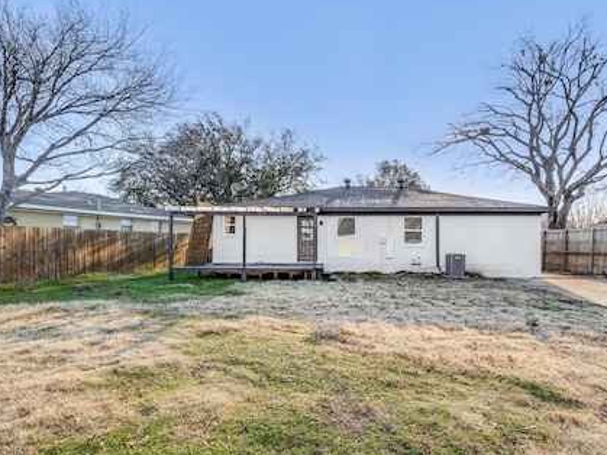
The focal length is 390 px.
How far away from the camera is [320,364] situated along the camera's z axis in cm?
396

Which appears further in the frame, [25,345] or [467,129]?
[467,129]

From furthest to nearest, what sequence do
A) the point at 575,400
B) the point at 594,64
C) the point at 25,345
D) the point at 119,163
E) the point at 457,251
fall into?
the point at 594,64
the point at 119,163
the point at 457,251
the point at 25,345
the point at 575,400

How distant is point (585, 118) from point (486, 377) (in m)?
24.9

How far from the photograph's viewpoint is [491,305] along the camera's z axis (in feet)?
23.2

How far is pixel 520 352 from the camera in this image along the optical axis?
4.03m

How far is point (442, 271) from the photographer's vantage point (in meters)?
12.2

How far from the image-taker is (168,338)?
16.9 ft

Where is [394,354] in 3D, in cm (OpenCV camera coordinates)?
(104, 142, 418)

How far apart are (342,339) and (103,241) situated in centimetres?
1227

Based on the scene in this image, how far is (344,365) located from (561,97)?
82.7ft

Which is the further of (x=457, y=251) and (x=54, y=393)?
(x=457, y=251)

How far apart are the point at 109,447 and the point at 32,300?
733 cm

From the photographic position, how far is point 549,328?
5.16 m

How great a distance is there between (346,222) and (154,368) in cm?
968

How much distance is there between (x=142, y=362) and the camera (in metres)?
4.13

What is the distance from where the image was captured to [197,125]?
972 inches

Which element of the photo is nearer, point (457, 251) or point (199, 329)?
point (199, 329)

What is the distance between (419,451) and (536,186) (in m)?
25.2

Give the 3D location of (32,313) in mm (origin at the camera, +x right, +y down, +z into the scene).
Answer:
(-4357, 1448, 7090)

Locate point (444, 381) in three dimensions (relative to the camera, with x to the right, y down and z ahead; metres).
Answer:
(1.30, 1.42, 3.35)

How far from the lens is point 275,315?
21.5 feet

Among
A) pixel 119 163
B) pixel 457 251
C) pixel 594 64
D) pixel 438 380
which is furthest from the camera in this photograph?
pixel 594 64
